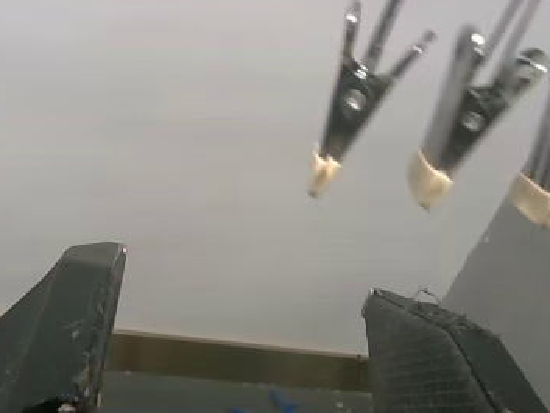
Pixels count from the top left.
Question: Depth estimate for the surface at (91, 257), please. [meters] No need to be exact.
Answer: 0.08m

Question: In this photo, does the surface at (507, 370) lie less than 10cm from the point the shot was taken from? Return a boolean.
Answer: true

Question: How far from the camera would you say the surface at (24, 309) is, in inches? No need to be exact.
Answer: 3in

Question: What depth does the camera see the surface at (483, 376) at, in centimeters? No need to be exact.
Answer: 7cm

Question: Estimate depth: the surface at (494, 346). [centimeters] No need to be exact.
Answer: 8cm

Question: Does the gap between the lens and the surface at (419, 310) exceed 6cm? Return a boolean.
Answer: true

